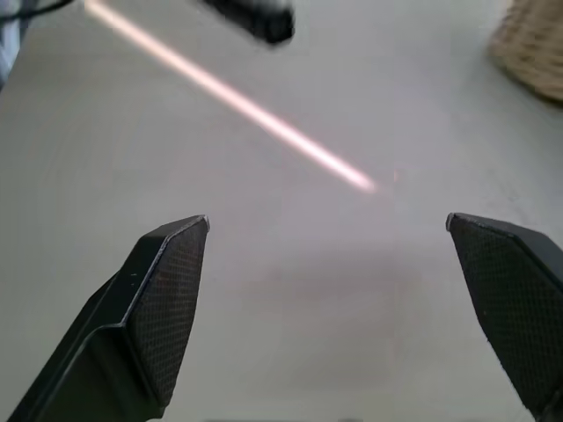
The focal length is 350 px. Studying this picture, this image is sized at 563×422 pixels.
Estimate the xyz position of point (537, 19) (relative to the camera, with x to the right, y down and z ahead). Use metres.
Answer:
(0.273, -0.200, 0.360)

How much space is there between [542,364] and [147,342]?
74 millimetres

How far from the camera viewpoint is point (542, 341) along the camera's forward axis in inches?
2.53

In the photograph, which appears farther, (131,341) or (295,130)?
(295,130)

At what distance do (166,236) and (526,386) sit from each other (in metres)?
0.08

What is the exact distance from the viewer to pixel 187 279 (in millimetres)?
85

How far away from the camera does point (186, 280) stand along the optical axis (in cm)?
8.3

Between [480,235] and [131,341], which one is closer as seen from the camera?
[131,341]

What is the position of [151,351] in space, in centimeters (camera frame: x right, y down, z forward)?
(-2.3, 2.6, 6.4)

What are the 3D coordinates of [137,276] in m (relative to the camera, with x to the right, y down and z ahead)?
(-0.026, 0.012, 0.065)

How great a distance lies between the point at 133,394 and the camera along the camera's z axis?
2.50 inches

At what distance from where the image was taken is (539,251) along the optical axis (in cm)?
6.8

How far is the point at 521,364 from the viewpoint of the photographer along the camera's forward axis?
0.07m

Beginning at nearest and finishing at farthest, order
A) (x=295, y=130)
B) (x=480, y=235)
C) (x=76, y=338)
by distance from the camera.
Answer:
(x=76, y=338), (x=480, y=235), (x=295, y=130)

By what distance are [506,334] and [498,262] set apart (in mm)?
16

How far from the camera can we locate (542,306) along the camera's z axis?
0.210 ft

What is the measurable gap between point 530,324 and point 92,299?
84mm

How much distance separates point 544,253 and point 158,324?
0.08 meters

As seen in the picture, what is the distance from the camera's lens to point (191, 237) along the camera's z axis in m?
0.09

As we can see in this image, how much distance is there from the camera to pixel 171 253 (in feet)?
0.25

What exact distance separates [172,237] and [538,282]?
0.242 ft

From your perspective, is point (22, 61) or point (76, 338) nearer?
point (76, 338)

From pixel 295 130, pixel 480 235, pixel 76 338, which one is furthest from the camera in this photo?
pixel 295 130
